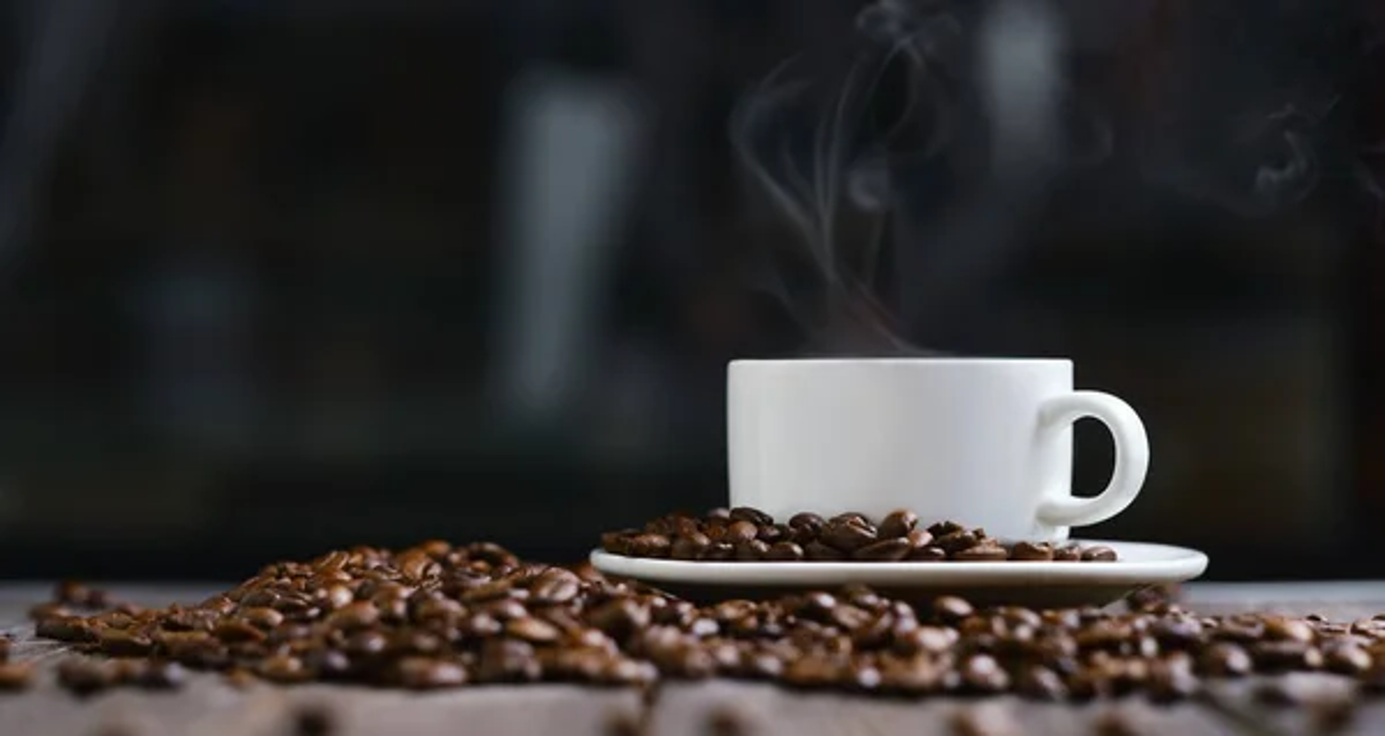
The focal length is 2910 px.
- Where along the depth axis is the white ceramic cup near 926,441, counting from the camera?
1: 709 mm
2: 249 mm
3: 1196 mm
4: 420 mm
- 1: 709 mm
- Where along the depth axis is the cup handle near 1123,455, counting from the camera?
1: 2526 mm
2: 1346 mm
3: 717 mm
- 3: 717 mm
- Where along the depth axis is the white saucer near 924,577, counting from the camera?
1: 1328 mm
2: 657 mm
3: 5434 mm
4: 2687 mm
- 2: 657 mm
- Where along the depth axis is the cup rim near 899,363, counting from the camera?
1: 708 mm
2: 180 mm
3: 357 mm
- 1: 708 mm
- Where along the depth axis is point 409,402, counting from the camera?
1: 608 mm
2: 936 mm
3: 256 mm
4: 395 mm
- 2: 936 mm
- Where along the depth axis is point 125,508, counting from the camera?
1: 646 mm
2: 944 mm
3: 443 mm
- 2: 944 mm
